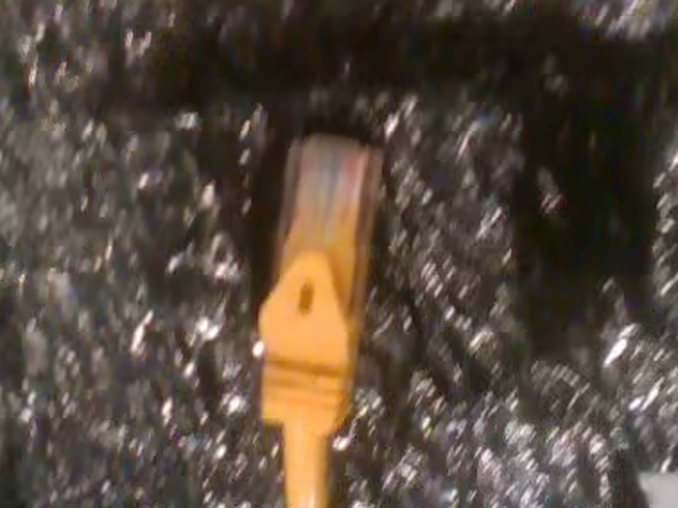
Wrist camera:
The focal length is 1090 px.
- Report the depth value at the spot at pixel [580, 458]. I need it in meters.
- 0.161 m
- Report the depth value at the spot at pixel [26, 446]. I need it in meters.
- 0.160 m
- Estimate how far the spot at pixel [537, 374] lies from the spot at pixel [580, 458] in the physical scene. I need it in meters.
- 0.016 m
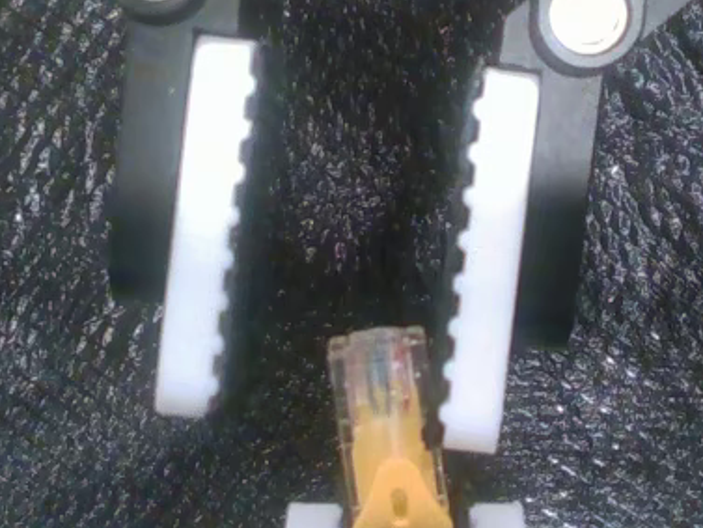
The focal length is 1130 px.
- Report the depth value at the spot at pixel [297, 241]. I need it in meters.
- 0.458 m
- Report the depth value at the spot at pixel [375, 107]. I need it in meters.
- 0.467 m
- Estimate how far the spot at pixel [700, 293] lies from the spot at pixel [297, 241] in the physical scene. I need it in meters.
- 0.161 m
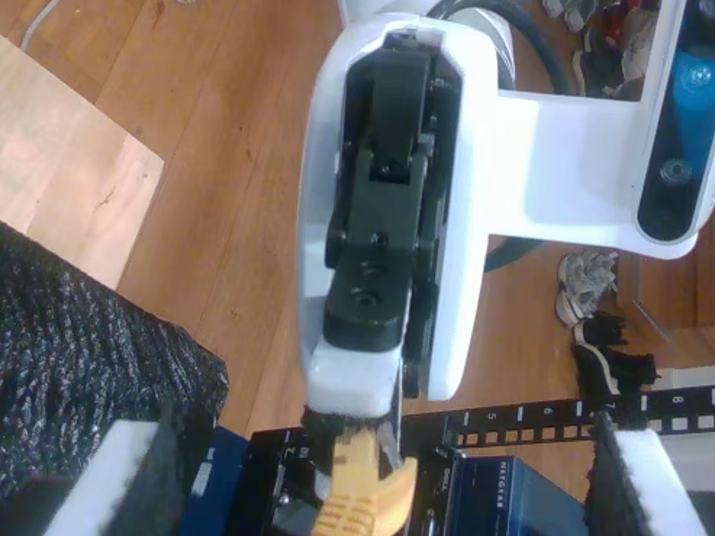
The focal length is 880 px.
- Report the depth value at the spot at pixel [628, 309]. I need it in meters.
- 3.015 m
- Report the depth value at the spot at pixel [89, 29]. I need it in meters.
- 1.764 m
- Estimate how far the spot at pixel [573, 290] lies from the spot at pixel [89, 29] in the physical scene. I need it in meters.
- 1.892 m
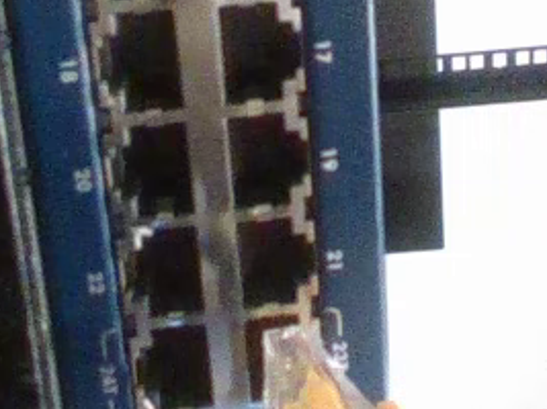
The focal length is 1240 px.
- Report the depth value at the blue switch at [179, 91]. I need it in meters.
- 0.158 m
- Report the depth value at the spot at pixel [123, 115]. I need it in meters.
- 0.157 m
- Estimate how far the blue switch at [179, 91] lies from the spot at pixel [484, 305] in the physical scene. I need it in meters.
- 2.856 m
